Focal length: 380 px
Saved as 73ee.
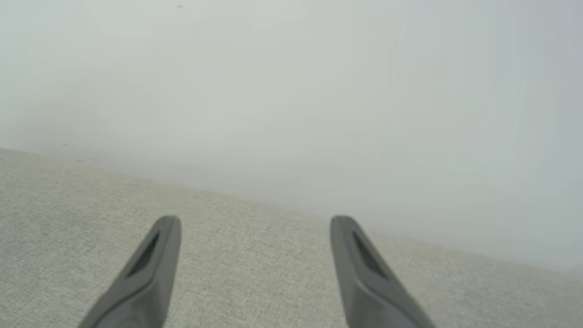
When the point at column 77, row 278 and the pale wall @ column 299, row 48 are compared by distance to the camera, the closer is the point at column 77, row 278.
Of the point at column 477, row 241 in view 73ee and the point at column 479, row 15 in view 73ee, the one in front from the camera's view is the point at column 479, row 15 in view 73ee.
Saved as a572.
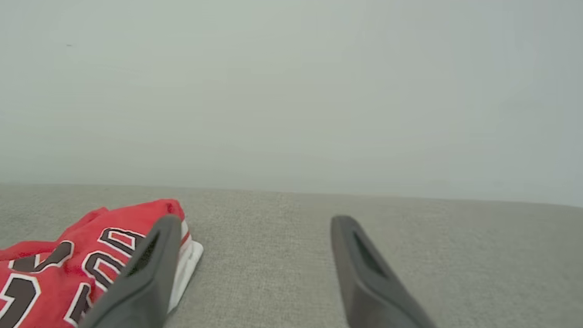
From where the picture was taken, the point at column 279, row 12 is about 52.8 cm away.
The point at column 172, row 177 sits 64.0 cm from the camera.
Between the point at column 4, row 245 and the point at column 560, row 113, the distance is 71.2 cm.
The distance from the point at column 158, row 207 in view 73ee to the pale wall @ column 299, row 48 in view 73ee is 23.9 cm.
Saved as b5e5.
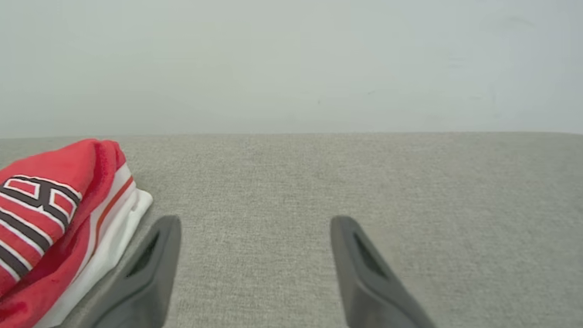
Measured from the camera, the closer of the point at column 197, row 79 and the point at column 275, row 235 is the point at column 275, row 235.
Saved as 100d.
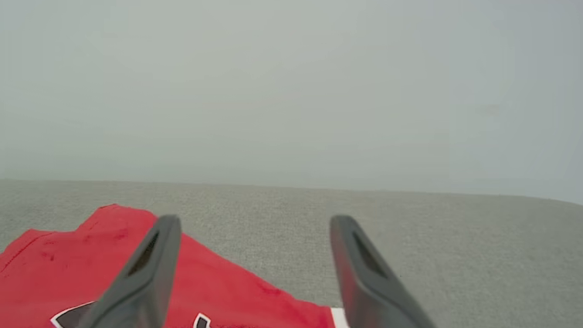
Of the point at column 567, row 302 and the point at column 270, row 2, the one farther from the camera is the point at column 270, row 2.
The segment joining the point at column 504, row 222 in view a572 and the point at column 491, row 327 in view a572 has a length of 16.3 cm.
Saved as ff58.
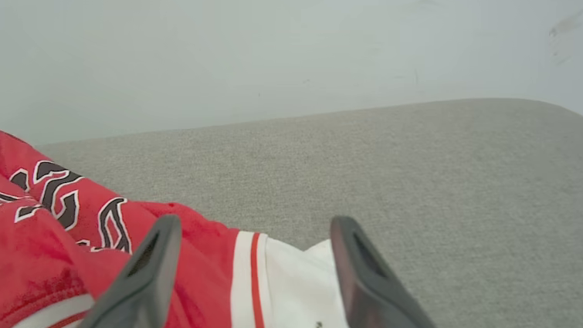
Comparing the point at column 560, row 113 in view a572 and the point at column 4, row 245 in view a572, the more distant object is the point at column 560, row 113 in view a572.
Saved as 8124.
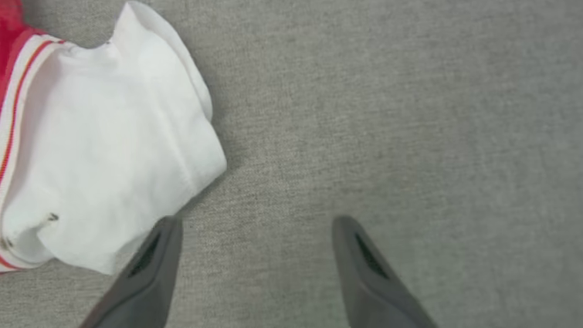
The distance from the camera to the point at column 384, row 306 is 7.8 cm.
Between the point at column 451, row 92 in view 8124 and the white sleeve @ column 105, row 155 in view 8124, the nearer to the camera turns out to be the white sleeve @ column 105, row 155 in view 8124.
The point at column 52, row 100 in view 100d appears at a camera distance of 63.5 cm.
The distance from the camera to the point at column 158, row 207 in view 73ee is 33.9 cm.
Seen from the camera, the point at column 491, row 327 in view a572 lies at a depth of 27.2 cm.
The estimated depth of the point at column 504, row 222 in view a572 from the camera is 40.6 cm.
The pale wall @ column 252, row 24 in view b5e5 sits 49.9 cm from the camera.
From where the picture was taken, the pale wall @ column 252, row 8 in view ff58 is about 51.7 cm away.
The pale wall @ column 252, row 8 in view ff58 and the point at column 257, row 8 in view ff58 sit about 0.6 cm from each other.
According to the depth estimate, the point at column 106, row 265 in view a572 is 22.8 cm from the camera.
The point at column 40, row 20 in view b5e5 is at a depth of 49.3 cm.
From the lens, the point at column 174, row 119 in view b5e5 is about 56.3 cm away.
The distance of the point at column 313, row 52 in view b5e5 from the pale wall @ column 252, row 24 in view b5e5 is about 8.6 cm.
